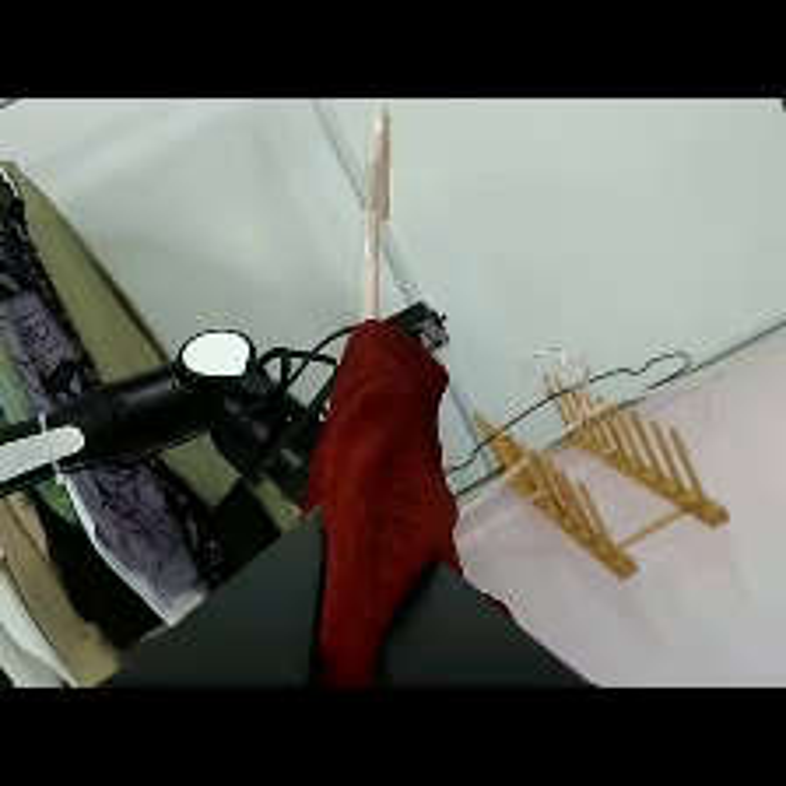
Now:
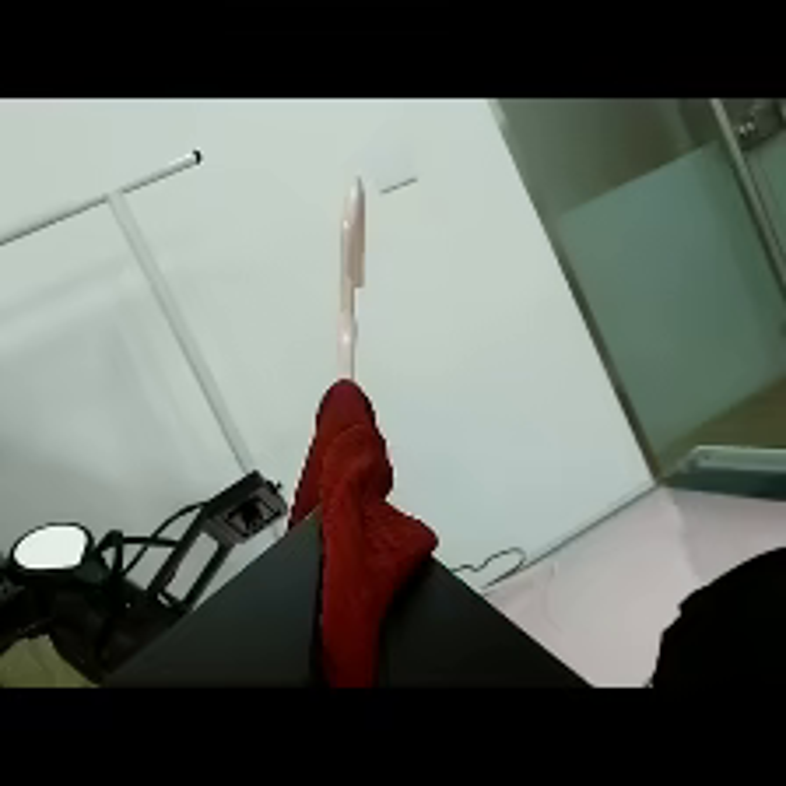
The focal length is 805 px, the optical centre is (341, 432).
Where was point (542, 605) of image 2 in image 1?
[707, 410]
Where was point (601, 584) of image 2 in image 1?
[779, 389]
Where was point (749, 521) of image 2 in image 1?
out of view
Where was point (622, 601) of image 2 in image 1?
out of view
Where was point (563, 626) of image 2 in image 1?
[730, 432]
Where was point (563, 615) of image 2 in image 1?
[731, 421]
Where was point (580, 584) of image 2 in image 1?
[754, 389]
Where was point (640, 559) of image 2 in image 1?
out of view
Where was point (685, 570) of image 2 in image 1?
out of view
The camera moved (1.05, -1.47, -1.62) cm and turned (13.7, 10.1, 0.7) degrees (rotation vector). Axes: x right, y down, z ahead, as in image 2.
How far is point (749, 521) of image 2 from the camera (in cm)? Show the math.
Same point in image 1: out of view, so can't triangulate
Depth ≈ 108.1 cm
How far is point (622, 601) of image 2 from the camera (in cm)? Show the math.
Same point in image 1: out of view, so can't triangulate
Depth ≈ 102.4 cm
